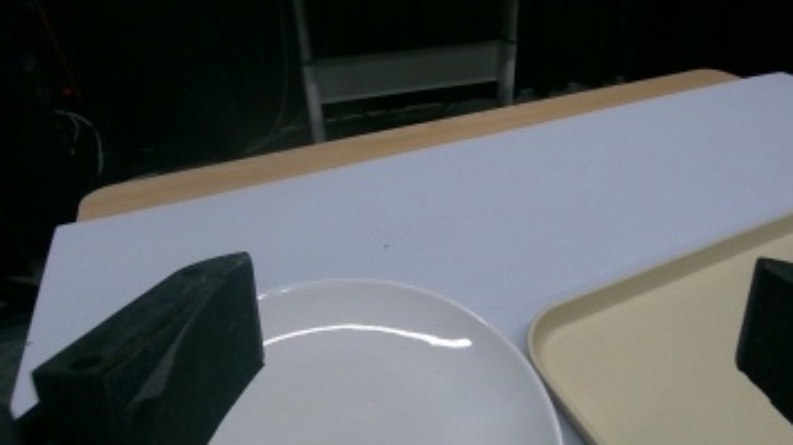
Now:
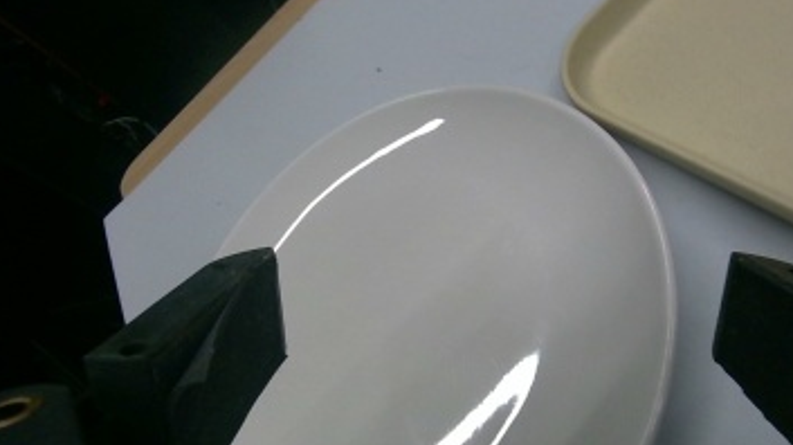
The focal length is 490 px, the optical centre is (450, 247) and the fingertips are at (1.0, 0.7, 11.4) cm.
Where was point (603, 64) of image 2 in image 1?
[557, 338]
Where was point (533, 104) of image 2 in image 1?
[501, 345]
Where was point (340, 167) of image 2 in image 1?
[323, 318]
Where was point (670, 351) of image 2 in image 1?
out of view
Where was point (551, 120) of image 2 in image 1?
[507, 362]
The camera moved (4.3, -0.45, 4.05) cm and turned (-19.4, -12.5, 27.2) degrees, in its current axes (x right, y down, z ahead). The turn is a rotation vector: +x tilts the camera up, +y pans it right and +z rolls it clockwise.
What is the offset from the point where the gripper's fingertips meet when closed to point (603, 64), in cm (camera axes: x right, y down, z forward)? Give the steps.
Same point in image 1: (557, 338)
Lens distortion: small
Corrected for the turn = (557, 338) rotated by (19.4, 12.5, -27.2) degrees = (668, 85)
Disparity in x = 668 - 603 = 65 px
Pixels from centre = 668 - 450 = 218 px
Depth = (focal length * move right - pixels from centre * move ahead) / disparity = (490 * 4.3 - 218 * 4.05) / 65 = (2107 - 882.9) / 65 = 1224.1 / 65 = 18.8 cm
Right of the camera = (x - centre x) * depth / focal length = (603 - 450) * 18.8 / 490 = 5.9 cm
Down from the camera = (y - centre y) * depth / focal length = (64 - 247) * 18.8 / 490 = -7.0 cm
From the fingertips = (right, down, depth) - fingertips = (5.9, -7.0, 18.8) - (1.0, 0.7, 11.4) = (4.9, -7.7, 7.4) cm
If I closed now, would that point be between the fingertips? no
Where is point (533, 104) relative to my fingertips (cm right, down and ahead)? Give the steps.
Same point in image 1: (501, 345)
Lens distortion: small
Corrected for the turn = (501, 345) rotated by (19.4, 12.5, -27.2) degrees = (612, 121)
Disparity in x = 612 - 533 = 79 px
Pixels from centre = 612 - 450 = 162 px
Depth = (focal length * move right - pixels from centre * move ahead) / disparity = (490 * 4.3 - 162 * 4.05) / 79 = (2107 - 656.1) / 79 = 1450.9 / 79 = 18.4 cm
Right of the camera = (x - centre x) * depth / focal length = (533 - 450) * 18.4 / 490 = 3.1 cm
Down from the camera = (y - centre y) * depth / focal length = (104 - 247) * 18.4 / 490 = -5.4 cm
From the fingertips = (right, down, depth) - fingertips = (3.1, -5.4, 18.4) - (1.0, 0.7, 11.4) = (2.1, -6.1, 7.0) cm
If I closed now, would that point be between the fingertips? no
